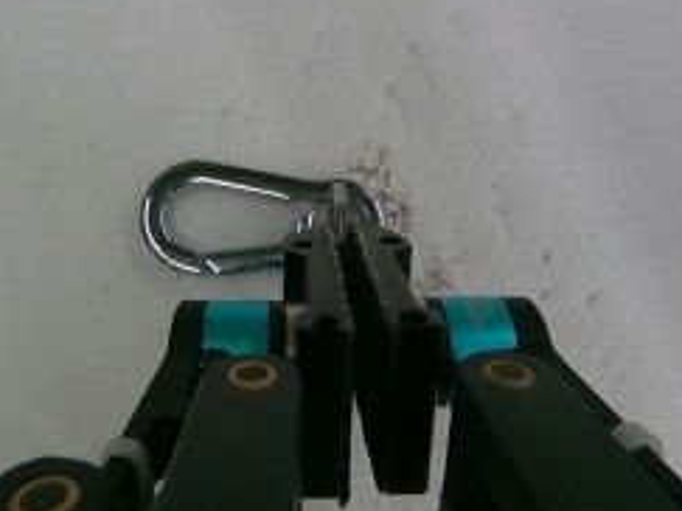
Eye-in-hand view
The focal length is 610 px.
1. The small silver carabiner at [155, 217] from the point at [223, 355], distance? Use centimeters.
4.9 cm.
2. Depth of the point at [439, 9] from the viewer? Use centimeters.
13.7 cm.
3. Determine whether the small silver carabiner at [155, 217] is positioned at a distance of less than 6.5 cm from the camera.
No.
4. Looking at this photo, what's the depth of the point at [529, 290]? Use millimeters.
139 mm.
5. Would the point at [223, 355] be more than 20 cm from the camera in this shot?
No.
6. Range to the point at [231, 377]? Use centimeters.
7.1 cm.
